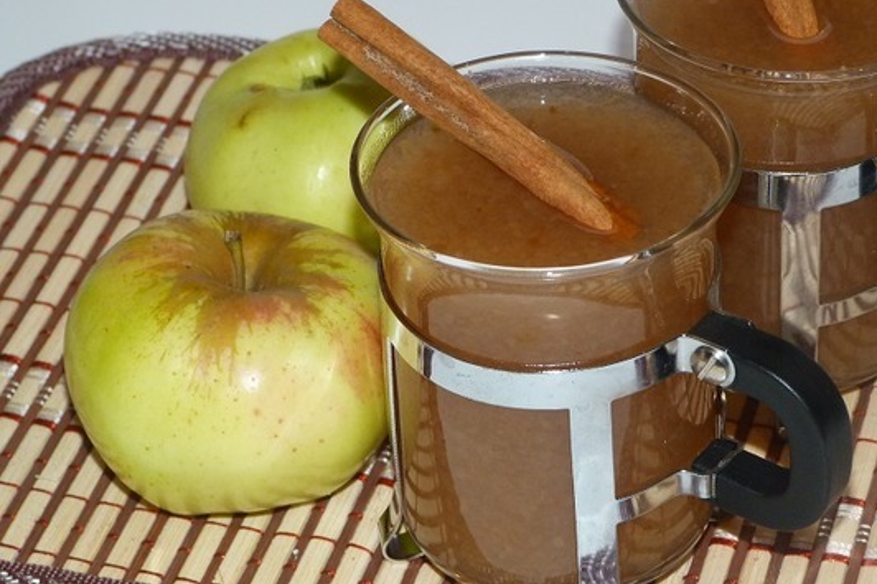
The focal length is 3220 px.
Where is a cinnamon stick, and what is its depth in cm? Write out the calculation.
Position in the image: (464, 113)
Edge pixels: (332, 10), (632, 231)
Size in the image = √((632 − 332)² + (231 − 10)²) = 373 px
Actual size ≈ 7.9 cm
Distance = focal length × actual size ÷ size in the image = 3220 × 7.9 ÷ 373 = 68.2 cm
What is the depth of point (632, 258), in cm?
65.0
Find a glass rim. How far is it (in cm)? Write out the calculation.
Position in the image: (558, 66)
Edge pixels: (350, 172), (739, 149)
Size in the image = √((739 − 350)² + (172 − 149)²) = 390 px
Actual size ≈ 8.5 cm
Distance = focal length × actual size ÷ size in the image = 3220 × 8.5 ÷ 390 = 70.2 cm
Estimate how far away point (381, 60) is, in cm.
68.7
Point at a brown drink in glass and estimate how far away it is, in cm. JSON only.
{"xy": [576, 345], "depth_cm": 66.4}
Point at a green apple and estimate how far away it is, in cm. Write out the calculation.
Position in the image: (229, 362)
Edge pixels: (65, 345), (381, 375)
Size in the image = √((381 − 65)² + (375 − 345)²) = 317 px
Actual size ≈ 7.1 cm
Distance = focal length × actual size ÷ size in the image = 3220 × 7.1 ÷ 317 = 72.1 cm
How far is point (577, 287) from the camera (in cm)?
65.4
